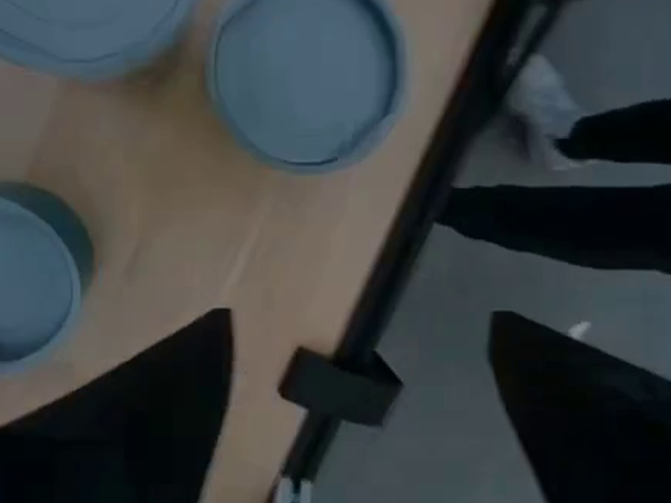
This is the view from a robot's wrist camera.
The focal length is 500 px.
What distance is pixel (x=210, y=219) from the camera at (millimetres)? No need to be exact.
~215 millimetres

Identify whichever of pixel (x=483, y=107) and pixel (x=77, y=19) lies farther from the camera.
pixel (x=483, y=107)

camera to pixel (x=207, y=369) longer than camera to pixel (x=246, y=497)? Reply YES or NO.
NO

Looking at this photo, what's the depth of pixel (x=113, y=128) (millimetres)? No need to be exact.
~193 millimetres

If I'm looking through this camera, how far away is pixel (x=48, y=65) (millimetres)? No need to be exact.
~117 millimetres

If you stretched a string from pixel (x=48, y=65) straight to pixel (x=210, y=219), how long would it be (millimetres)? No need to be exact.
~104 millimetres

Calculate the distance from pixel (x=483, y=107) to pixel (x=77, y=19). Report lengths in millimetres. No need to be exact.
~183 millimetres

